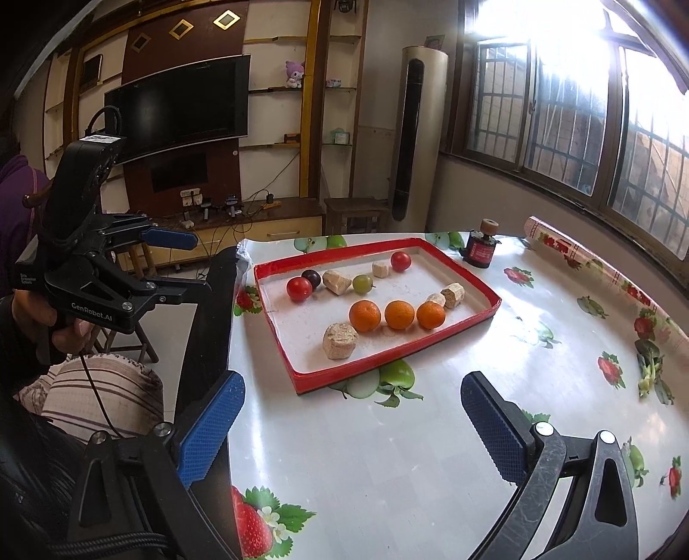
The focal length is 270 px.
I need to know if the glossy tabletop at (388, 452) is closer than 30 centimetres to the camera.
yes
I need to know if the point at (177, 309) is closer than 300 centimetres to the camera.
yes
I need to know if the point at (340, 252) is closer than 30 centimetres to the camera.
no
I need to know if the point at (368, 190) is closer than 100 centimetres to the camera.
no
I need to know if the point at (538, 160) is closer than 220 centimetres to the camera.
yes
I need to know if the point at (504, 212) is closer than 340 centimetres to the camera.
yes
